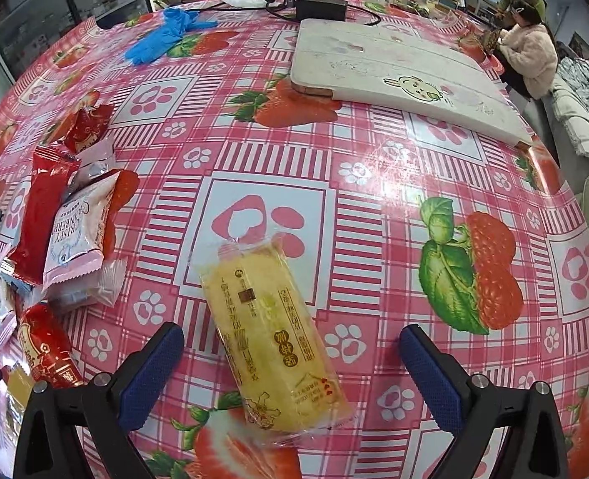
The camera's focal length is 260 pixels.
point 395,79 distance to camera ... 17.3 centimetres
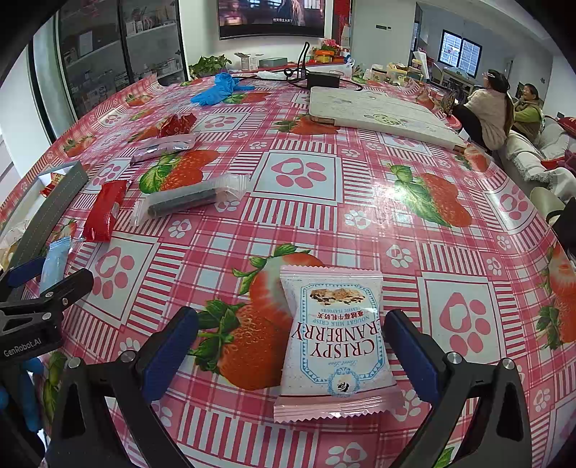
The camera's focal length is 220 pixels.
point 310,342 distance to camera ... 8.7 centimetres
